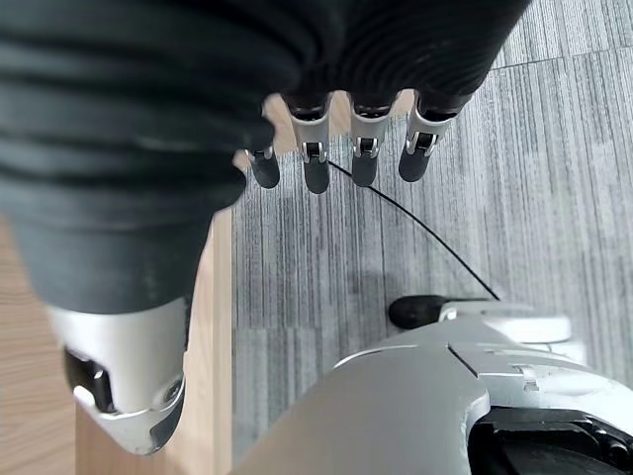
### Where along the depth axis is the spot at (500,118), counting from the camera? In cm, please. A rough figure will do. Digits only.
56

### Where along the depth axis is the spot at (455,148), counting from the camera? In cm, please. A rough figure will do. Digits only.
57

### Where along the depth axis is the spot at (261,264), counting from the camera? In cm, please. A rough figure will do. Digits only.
63

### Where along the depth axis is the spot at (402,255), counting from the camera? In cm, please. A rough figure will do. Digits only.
57

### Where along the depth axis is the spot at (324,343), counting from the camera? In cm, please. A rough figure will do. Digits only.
58

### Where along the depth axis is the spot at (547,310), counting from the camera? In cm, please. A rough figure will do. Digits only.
50

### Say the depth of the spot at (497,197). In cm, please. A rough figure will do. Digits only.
54

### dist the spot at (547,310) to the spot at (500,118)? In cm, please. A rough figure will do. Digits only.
34

